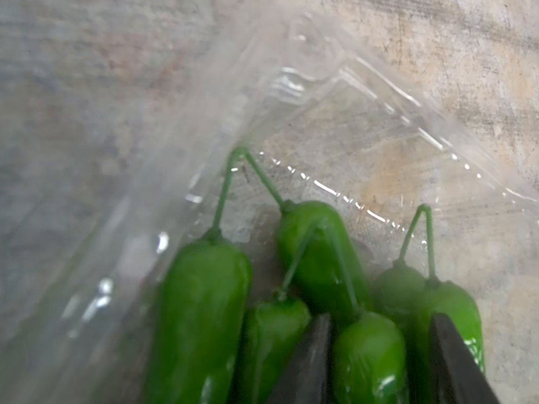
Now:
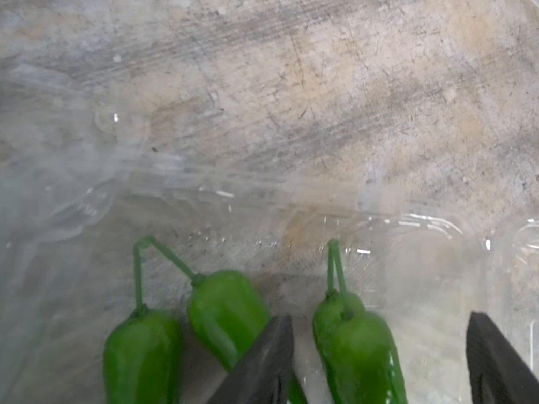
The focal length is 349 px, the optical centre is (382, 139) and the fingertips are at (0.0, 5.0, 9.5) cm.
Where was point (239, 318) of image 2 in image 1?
[336, 253]
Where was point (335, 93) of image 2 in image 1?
[422, 86]
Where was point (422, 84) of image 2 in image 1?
[481, 111]
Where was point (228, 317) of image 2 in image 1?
[324, 249]
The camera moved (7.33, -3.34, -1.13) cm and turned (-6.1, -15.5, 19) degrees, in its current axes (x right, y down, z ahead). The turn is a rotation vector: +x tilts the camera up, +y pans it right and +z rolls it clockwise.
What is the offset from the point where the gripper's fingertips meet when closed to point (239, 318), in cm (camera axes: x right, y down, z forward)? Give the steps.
Same point in image 1: (336, 253)
Lens distortion: small
Without the rotation = (336, 253) rotated by (6.1, 15.5, -19) degrees = (463, 208)
Parallax in x = 463 - 239 = 224 px
Pixels from centre = 463 - 382 = 81 px
Depth = (focal length * move right - pixels from centre * move ahead) / parallax = (349 * 7.33 - 81 * (-1.13)) / 224 = (2558.17 - (-91.53)) / 224 = 2649.7 / 224 = 11.8 cm
Right of the camera ~ -4.8 cm
Down from the camera ~ 5.7 cm
From the fingertips = (right, down, depth) - fingertips = (-4.8, 5.7, 11.8) - (0.0, 5.0, 9.5) = (-4.8, 0.7, 2.3) cm
Is that point where the fingertips would close? no
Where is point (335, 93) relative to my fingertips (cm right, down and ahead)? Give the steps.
Same point in image 1: (422, 86)
Lens distortion: small
Without the rotation = (422, 86) rotated by (6.1, 15.5, -19) degrees = (495, 15)
Parallax in x = 495 - 335 = 160 px
Pixels from centre = 495 - 382 = 113 px
Depth = (focal length * move right - pixels from centre * move ahead) / parallax = (349 * 7.33 - 113 * (-1.13)) / 160 = (2558.17 - (-127.69)) / 160 = 2685.86 / 160 = 16.8 cm
Right of the camera = (x - centre x) * depth / focal length = (335 - 382) * 16.8 / 349 = -2.3 cm
Down from the camera = (y - centre y) * depth / focal length = (93 - 139) * 16.8 / 349 = -2.2 cm
From the fingertips = (right, down, depth) - fingertips = (-2.3, -2.2, 16.8) - (0.0, 5.0, 9.5) = (-2.3, -7.2, 7.3) cm
Is that point where the fingertips would close? no
